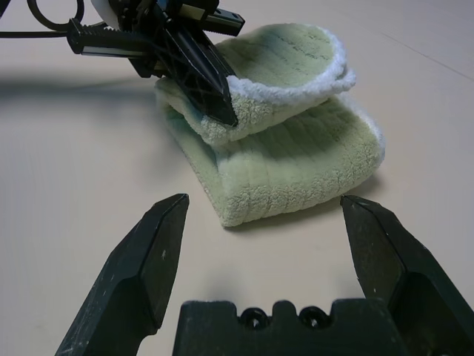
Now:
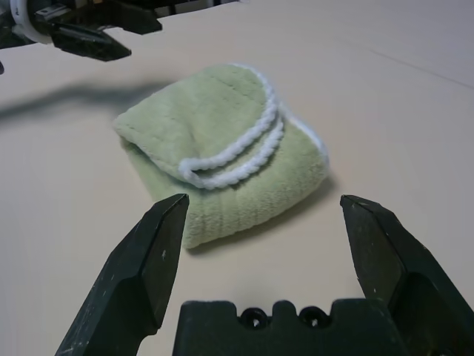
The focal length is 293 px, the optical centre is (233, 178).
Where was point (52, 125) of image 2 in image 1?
[88, 78]
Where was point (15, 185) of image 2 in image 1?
[48, 134]
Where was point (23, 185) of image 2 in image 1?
[57, 134]
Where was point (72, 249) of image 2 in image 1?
[107, 208]
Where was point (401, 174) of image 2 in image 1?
[450, 182]
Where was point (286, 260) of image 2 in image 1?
[329, 252]
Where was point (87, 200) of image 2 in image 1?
[123, 160]
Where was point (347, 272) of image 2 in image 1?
hidden
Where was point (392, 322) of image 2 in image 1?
on the gripper
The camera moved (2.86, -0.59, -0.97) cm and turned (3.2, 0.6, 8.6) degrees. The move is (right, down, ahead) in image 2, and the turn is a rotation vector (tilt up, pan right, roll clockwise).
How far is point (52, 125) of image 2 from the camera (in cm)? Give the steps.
Match in image 1: (88, 78)
Lens distortion: small
Without the rotation = (88, 78) rotated by (-3.2, -0.6, -8.6) degrees = (74, 118)
Shift in x = 74 - 52 = 22 px
Pixels from centre = 74 - 233 = -159 px
Depth = (focal length * move right - pixels from centre * move ahead) / shift = (293 * 2.86 - (-159) * (-0.97)) / 22 = (837.98 - 154.23) / 22 = 683.75 / 22 = 31.1 cm
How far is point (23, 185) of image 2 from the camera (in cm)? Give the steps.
Match in image 1: (57, 134)
Lens distortion: small
Without the rotation = (57, 134) rotated by (-3.2, -0.6, -8.6) degrees = (50, 177)
Shift in x = 50 - 23 = 27 px
Pixels from centre = 50 - 233 = -183 px
Depth = (focal length * move right - pixels from centre * move ahead) / shift = (293 * 2.86 - (-183) * (-0.97)) / 27 = (837.98 - 177.51) / 27 = 660.47 / 27 = 24.5 cm
